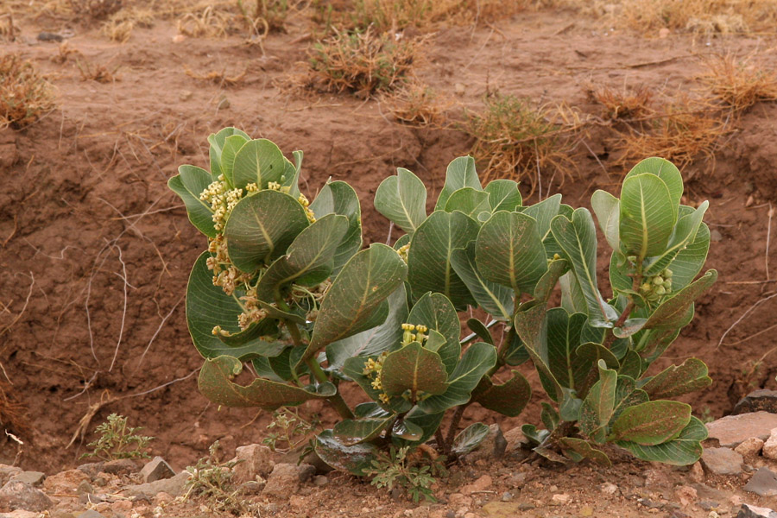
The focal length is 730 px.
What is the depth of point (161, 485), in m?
2.322
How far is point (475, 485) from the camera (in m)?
2.055
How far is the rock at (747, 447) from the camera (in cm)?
221.9
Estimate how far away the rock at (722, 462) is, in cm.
215.8
